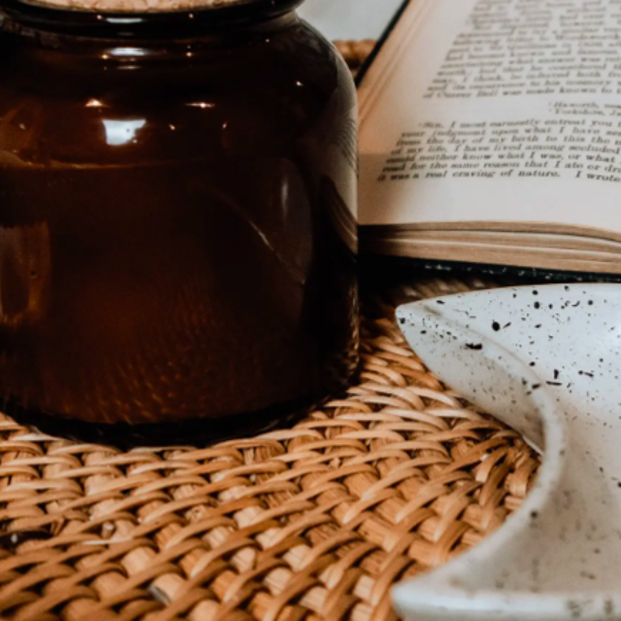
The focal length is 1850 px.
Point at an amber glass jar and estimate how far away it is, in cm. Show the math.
Pixel: (157, 218)
Edges: (148, 13), (170, 440)
Size in pixels = sqrt((170 - 148)^2 + (440 - 13)^2) = 428 px
Physical size: about 8.9 cm
Depth = focal length * physical size / size in pixels = 1850 * 8.9 / 428 = 38.5 cm
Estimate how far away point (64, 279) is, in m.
0.381
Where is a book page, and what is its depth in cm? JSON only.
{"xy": [598, 49], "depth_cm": 51.1}
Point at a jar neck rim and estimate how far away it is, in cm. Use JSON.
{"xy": [147, 20], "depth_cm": 37.0}
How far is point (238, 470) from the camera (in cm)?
39.8
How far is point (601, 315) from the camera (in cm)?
43.0
